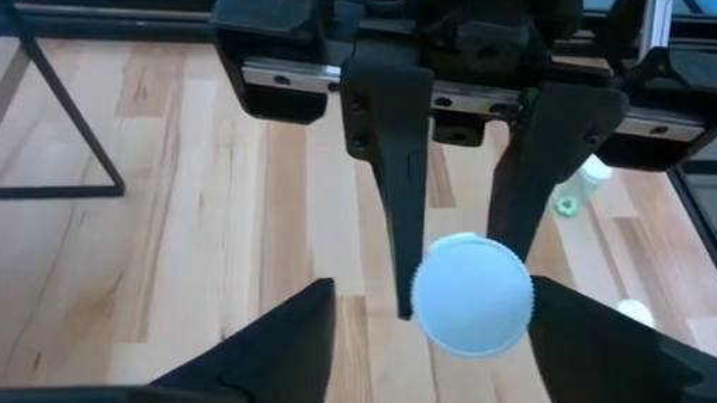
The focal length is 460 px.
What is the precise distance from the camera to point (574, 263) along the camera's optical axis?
0.379 meters

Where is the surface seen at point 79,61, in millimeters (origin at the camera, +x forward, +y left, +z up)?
(469, 274, 138)

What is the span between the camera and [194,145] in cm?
42.1

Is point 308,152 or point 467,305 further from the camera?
point 308,152

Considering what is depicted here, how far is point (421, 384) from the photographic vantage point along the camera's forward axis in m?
0.314

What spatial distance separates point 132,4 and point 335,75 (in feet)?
1.440

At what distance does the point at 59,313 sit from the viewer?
32.7cm

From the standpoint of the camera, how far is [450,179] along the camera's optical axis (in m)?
0.422

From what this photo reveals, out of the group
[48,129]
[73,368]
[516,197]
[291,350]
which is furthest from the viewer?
[48,129]

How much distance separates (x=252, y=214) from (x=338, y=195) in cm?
7.4

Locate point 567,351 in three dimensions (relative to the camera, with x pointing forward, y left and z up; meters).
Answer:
(0.083, -0.040, -0.028)

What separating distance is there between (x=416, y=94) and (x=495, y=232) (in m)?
0.050

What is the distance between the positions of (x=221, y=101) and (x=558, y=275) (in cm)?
35.1

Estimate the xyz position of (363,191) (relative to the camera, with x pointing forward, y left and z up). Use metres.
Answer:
(0.406, -0.005, 0.008)

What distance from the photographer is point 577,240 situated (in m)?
0.393

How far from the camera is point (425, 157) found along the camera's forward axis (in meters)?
0.141

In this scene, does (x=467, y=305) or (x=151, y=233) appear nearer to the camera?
(x=467, y=305)

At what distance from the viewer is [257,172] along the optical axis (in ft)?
1.341

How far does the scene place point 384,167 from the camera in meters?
0.142

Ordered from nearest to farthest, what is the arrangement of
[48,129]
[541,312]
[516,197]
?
[541,312] → [516,197] → [48,129]

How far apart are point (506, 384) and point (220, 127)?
13.04 inches

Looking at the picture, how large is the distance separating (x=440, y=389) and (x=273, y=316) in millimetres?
266
